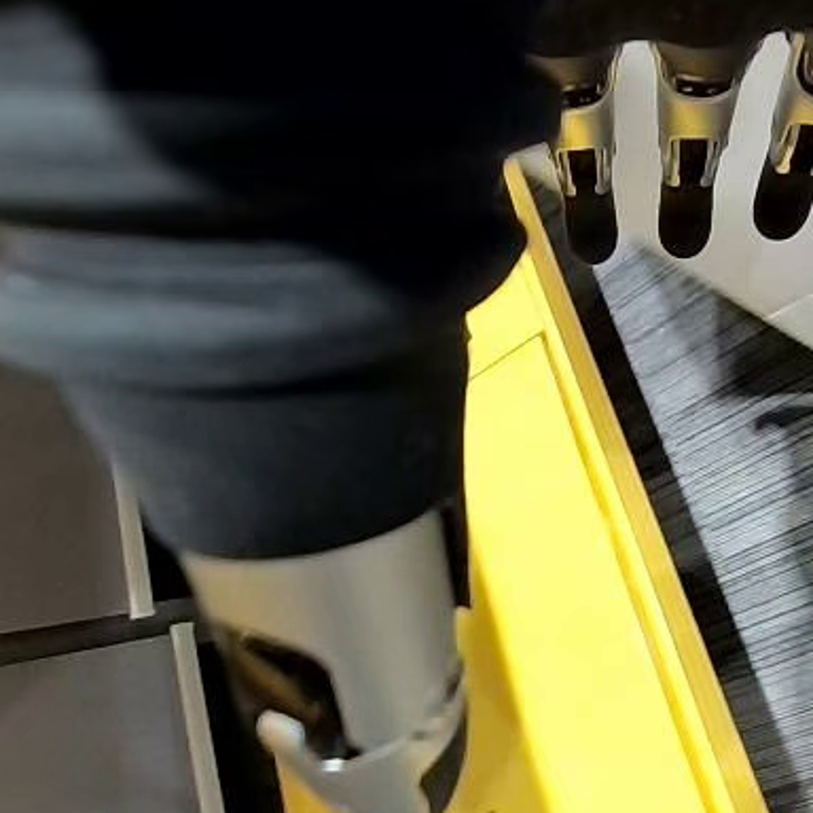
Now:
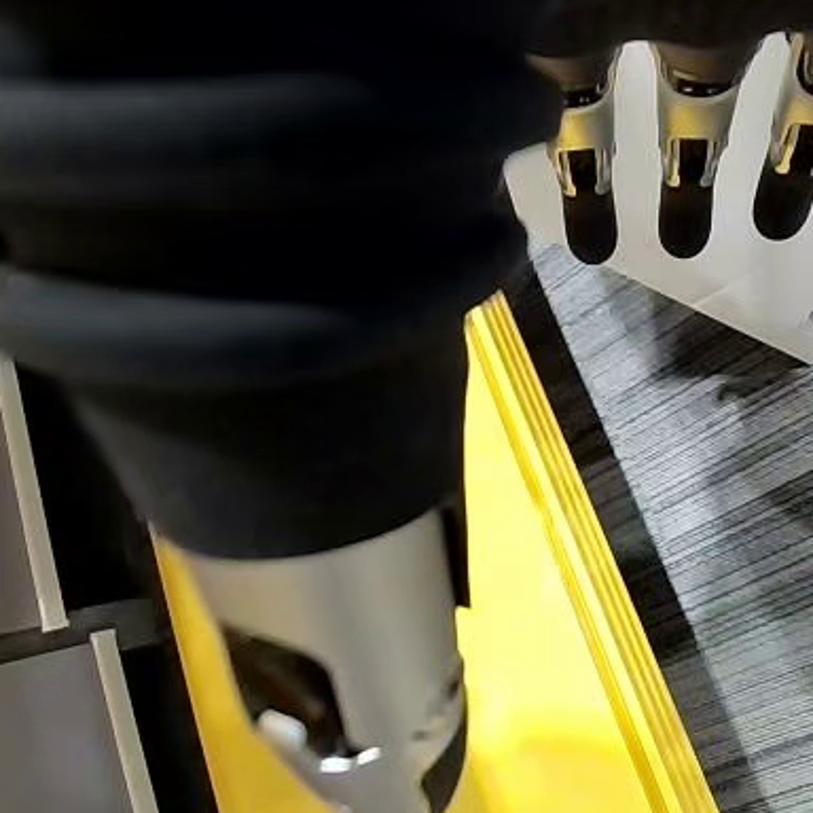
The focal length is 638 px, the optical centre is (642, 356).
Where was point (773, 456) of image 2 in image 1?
out of view
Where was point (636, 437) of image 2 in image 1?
[695, 454]
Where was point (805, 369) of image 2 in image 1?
out of view
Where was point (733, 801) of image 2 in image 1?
out of view
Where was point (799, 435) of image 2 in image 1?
out of view
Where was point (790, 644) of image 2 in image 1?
out of view
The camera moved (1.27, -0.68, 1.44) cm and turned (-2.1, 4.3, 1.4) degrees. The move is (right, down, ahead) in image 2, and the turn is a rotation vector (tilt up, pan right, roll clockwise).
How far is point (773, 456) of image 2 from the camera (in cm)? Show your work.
Same point in image 1: out of view, so can't triangulate
Depth by eye ≈ 56.2 cm
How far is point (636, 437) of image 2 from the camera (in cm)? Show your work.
Same point in image 1: (695, 454)
Lens distortion: small
With the camera's turn undone = (695, 454) rotated by (2.1, -4.3, -1.4) degrees = (649, 429)
Shift in x = 649 − 636 = 13 px
Pixels from centre = 649 − 642 = 7 px
Depth = (focal length × move right − pixels from centre × move ahead) / shift = (638 × 1.27 − 7 × 1.44) / 13 = (810.26 − 10.08) / 13 = 800.18 / 13 = 61.6 cm
